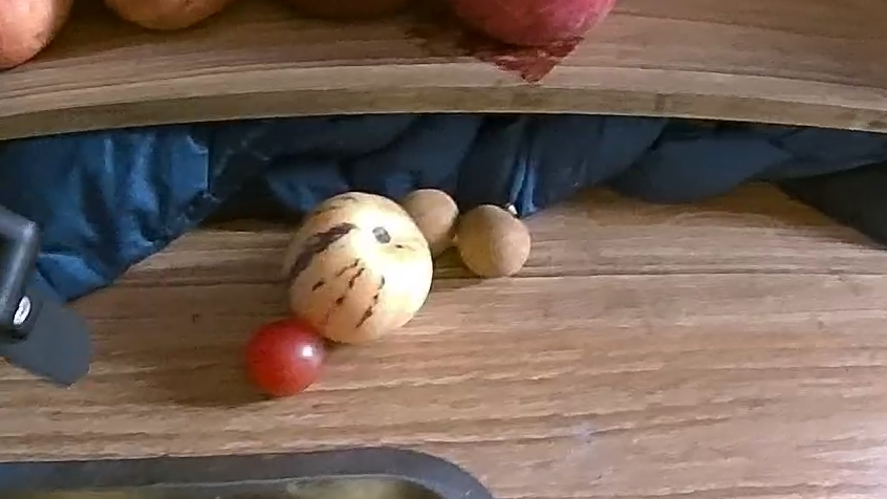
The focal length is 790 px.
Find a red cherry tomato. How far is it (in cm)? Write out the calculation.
Location: (284, 359)
Edge pixels: (249, 380), (318, 337)
Size in pixels = sqrt((318 - 249)**2 + (380 - 337)**2) = 81 px
Physical size ~ 2.7 cm
Distance from the camera = focal length * physical size / size in pixels = 790 * 2.7 / 81 = 26.3 cm
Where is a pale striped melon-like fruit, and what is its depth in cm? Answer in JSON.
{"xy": [360, 269], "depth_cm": 24.4}
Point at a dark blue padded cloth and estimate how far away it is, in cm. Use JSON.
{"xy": [95, 207], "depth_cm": 27.5}
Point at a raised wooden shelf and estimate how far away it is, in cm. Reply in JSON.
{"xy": [745, 81], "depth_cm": 27.6}
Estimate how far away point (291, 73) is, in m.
0.27
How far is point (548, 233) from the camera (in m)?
0.31
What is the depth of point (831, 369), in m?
0.27
